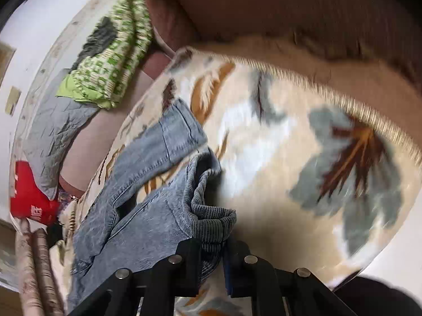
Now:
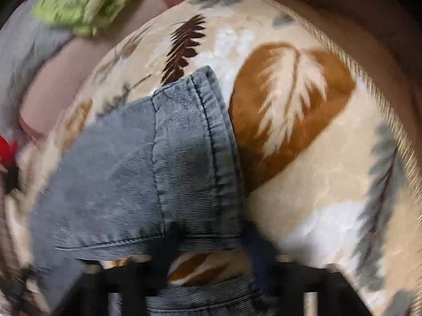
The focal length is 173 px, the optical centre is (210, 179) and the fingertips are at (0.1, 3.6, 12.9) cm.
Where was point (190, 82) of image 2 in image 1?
[173, 106]
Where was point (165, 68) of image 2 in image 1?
[162, 109]
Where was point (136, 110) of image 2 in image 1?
[153, 129]
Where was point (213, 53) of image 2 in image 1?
[181, 93]
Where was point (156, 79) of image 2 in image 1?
[160, 115]
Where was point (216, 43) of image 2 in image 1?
[181, 88]
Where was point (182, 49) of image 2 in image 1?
[168, 98]
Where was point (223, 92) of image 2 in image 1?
[187, 104]
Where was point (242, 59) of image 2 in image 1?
[192, 89]
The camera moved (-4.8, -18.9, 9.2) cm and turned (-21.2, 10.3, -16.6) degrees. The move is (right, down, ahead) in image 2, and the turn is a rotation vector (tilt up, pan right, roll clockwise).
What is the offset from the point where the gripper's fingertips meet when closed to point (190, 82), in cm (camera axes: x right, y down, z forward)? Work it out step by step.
Same point in image 1: (173, 106)
Lens distortion: too large to triangulate
Estimated depth ≈ 14.8 cm
Right of the camera ≈ -1.9 cm
Down from the camera ≈ -9.5 cm
From the fingertips = (right, down, depth) − fingertips = (-1.9, -9.5, 14.8) − (0.1, 3.6, 12.9) = (-2.0, -13.1, 1.9) cm
Between the fingers? no
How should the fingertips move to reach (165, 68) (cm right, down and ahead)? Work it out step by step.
Same point in image 1: (162, 109)
Lens distortion: large, but it mostly cancels out here
With the camera's turn undone = (162, 109) rotated by (21.2, -10.3, 16.6) degrees = (149, -15)
Disparity in y = -15 − 68 = -83 px
Pixels from centre = -15 − 179 = -194 px
Depth = (focal length × move down − pixels from centre × move ahead) / disparity = (173 × (-18.9) − (-194) × 9.2) / (-83) = (-3269.7 − (-1784.8)) / (-83) = -1484.9 / (-83) = 17.9 cm
Right of the camera ≈ -5.7 cm
Down from the camera ≈ -13.9 cm
From the fingertips = (right, down, depth) − fingertips = (-5.7, -13.9, 17.9) − (0.1, 3.6, 12.9) = (-5.8, -17.5, 5.0) cm
Between the fingers? no
